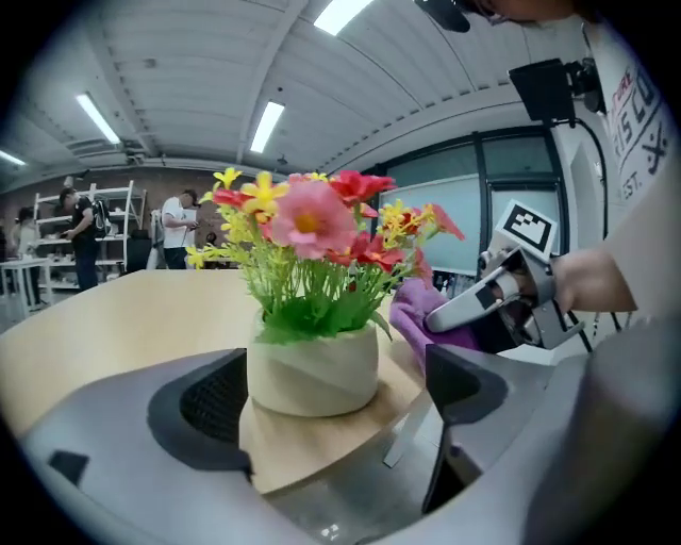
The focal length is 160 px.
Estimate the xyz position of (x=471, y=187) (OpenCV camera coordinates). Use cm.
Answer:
(163.1, -104.9, 153.6)

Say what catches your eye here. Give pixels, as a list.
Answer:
- cream ribbed round vessel (311,370)
- cloth (416,316)

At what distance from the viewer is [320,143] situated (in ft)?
8.276

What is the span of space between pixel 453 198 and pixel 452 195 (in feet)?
0.166

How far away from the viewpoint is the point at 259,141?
1.896 meters

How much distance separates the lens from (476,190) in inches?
58.95

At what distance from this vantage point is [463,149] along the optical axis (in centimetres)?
154.9

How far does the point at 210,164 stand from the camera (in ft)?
7.566

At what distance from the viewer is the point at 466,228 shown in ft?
5.438

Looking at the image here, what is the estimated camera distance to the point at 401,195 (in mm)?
2384

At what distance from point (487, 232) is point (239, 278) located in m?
2.277

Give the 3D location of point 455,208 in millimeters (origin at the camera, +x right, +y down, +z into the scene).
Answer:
(1489, -828, 1741)

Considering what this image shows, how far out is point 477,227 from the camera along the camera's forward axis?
155.0 centimetres
